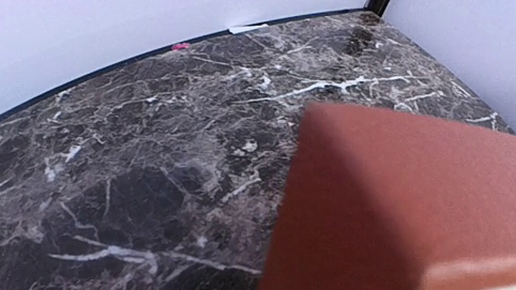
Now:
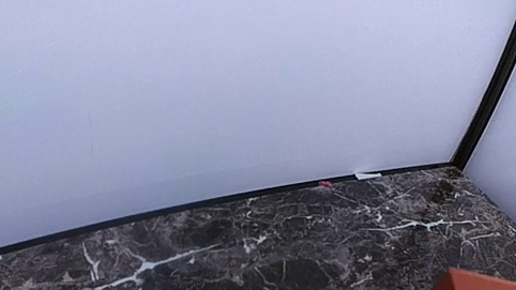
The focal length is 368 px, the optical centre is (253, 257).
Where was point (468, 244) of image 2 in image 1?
[404, 108]
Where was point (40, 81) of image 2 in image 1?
out of view
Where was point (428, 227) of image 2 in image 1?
[343, 88]
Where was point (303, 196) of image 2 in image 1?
[144, 69]
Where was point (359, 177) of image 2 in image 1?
[234, 31]
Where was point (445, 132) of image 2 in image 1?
out of view
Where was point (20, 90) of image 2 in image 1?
out of view
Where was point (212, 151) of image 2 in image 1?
out of view
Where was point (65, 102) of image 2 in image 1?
out of view
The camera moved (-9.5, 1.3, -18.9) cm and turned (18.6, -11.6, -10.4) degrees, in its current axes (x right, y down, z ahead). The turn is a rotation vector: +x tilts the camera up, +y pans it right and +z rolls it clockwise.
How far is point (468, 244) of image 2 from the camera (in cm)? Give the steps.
Match in image 1: (404, 108)
Lens distortion: too large to triangulate
Depth: about 58.7 cm
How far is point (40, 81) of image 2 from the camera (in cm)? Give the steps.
Match in image 1: out of view, so can't triangulate
Depth: about 33.2 cm
